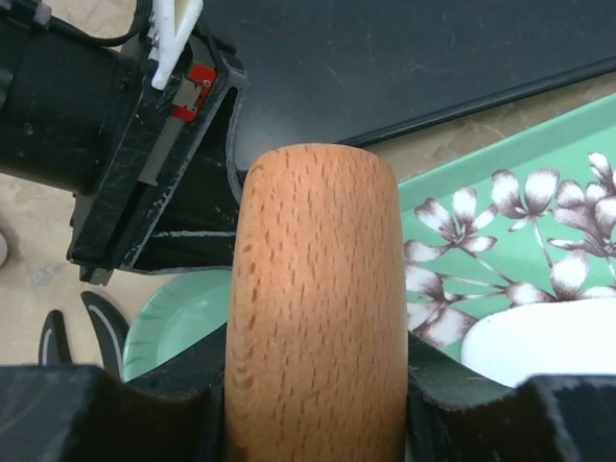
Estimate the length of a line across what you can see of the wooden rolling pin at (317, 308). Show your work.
True size ≈ 3.3 cm
Endpoints: (230, 308), (404, 308)
Size in the image = 404 − 230 = 174 px
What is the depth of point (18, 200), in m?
0.312
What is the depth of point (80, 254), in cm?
16.9
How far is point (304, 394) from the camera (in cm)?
7.3
